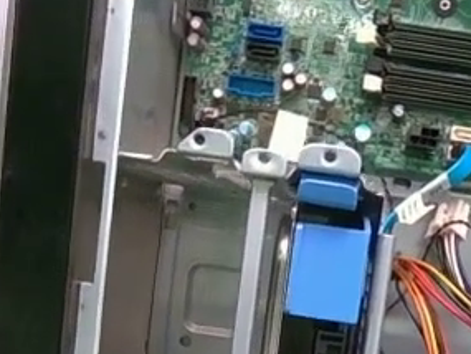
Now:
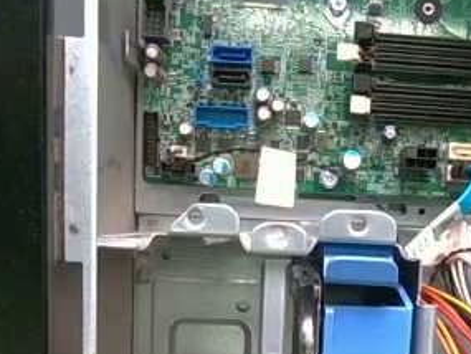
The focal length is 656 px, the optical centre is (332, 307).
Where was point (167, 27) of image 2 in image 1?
[211, 3]
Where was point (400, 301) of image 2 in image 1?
[361, 226]
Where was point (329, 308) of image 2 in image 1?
[300, 225]
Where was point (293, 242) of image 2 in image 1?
[275, 165]
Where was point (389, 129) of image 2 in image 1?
[397, 108]
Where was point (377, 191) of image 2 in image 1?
[383, 164]
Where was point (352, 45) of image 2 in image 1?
[371, 30]
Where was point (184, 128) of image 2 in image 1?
[217, 92]
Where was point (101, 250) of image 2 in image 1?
[122, 159]
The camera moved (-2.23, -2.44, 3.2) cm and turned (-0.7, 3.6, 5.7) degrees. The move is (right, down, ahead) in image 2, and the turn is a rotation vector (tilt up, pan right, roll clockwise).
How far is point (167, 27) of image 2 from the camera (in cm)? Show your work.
Match in image 1: (211, 3)
Lens distortion: small
Without the rotation = (211, 3) rotated by (0.7, -3.6, -5.7) degrees = (136, 4)
Disparity in x = 136 - 167 = -31 px
Pixels from centre = 136 - 332 = -196 px
Depth = (focal length × move right - pixels from centre × move ahead) / disparity = (656 × (-2.23) - (-196) × 3.2) / (-31) = (-1462.88 - (-627.2)) / (-31) = -835.68 / (-31) = 27.0 cm
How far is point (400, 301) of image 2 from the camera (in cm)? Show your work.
Match in image 1: (361, 226)
Lens distortion: small
Without the rotation = (361, 226) rotated by (0.7, -3.6, -5.7) degrees = (311, 217)
Disparity in x = 311 - 400 = -89 px
Pixels from centre = 311 - 332 = -21 px
Depth = (focal length × move right - pixels from centre × move ahead) / disparity = (656 × (-2.23) - (-21) × 3.2) / (-89) = (-1462.88 - (-67.2)) / (-89) = -1395.68 / (-89) = 15.7 cm
